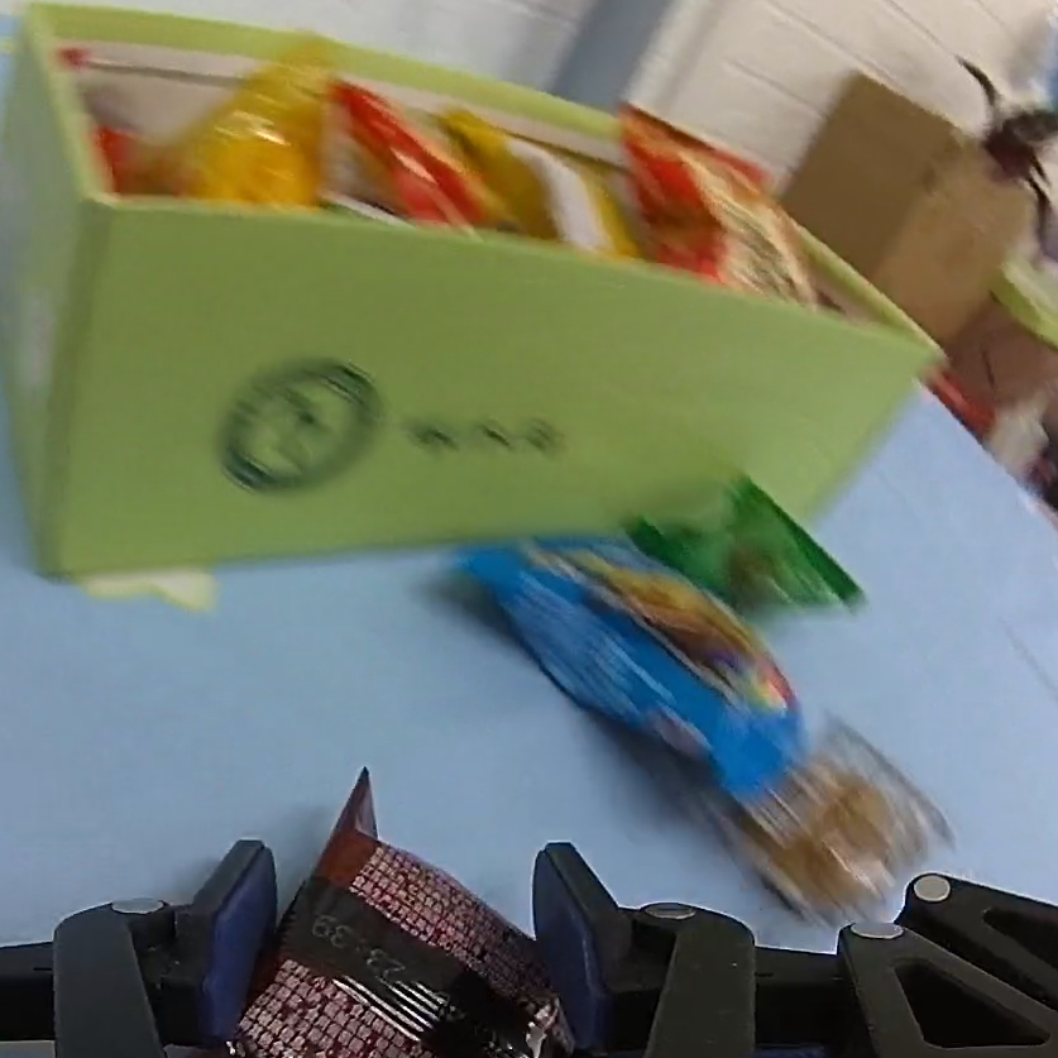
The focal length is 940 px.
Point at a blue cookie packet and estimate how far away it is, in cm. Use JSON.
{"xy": [623, 631], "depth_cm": 22.1}
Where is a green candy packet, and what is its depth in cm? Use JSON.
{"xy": [743, 551], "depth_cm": 26.0}
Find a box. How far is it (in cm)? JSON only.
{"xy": [890, 186], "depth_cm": 77.2}
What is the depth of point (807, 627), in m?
0.300
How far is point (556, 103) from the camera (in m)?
0.324
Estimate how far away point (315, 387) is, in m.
0.188
